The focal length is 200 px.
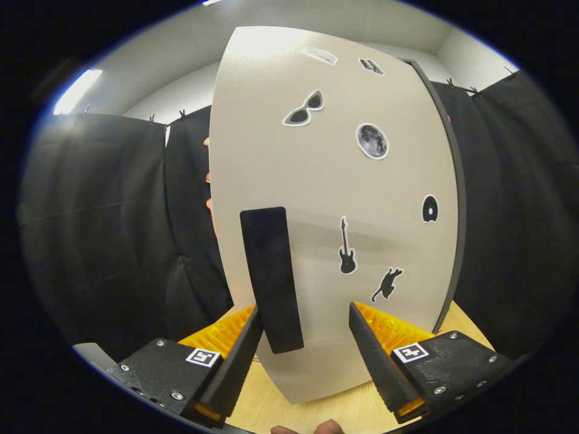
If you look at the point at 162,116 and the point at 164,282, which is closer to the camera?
the point at 164,282

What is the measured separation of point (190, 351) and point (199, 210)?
35.75 inches

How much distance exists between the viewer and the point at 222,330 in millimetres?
98

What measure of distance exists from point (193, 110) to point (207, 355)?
131.6 cm

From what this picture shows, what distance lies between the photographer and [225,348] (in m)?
0.079

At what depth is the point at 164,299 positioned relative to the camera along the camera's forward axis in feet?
2.496

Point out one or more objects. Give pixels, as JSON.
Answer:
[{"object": "cabinet door", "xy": [330, 199]}]

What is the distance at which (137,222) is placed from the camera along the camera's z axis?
29.80 inches

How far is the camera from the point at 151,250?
2.585 feet

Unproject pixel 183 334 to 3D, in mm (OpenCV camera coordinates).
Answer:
(-578, 699, 755)

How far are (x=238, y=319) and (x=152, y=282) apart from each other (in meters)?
0.940

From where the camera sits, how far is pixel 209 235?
34.11 inches

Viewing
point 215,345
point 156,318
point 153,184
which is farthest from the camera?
point 153,184

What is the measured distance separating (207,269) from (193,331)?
428 millimetres

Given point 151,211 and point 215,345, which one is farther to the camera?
point 151,211

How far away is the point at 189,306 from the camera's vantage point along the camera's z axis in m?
0.830

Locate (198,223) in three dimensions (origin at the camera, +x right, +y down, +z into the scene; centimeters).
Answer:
(-43.7, 3.4, 88.0)

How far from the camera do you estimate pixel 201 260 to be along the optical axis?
0.881m
